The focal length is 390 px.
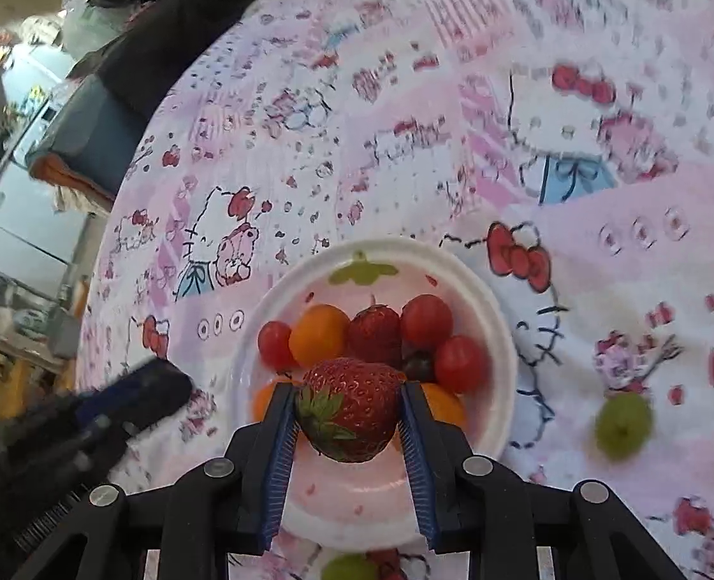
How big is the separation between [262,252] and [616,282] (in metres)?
0.26

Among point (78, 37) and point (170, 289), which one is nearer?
point (170, 289)

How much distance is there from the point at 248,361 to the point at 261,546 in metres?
0.23

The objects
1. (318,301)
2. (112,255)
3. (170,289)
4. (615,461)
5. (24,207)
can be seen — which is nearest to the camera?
(615,461)

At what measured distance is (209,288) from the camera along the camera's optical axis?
334 millimetres

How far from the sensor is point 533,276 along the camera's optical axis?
0.681 feet

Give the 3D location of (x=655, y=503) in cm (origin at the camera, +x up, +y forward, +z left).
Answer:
(-10.1, 12.6, -14.4)

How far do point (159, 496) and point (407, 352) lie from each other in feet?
0.59

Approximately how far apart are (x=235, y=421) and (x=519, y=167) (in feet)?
0.86

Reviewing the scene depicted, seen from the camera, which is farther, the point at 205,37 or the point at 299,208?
the point at 205,37

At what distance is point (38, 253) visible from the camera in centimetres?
187.3

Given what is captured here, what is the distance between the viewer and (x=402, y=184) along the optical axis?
280 millimetres

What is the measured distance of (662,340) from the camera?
0.16m

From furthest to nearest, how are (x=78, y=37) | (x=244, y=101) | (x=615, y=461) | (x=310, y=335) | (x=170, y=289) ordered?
(x=78, y=37)
(x=244, y=101)
(x=170, y=289)
(x=310, y=335)
(x=615, y=461)

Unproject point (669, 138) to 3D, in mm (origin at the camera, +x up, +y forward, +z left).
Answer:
(97, 179, -201)

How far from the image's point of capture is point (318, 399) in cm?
10.9

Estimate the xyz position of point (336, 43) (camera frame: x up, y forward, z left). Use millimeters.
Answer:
(309, 423, 24)

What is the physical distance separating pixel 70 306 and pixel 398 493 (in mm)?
2247

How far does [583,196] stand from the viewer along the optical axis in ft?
0.67

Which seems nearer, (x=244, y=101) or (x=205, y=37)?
(x=244, y=101)

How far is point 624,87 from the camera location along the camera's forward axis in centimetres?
20.8

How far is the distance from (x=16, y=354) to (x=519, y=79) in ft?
5.50

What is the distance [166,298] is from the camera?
35.4 cm
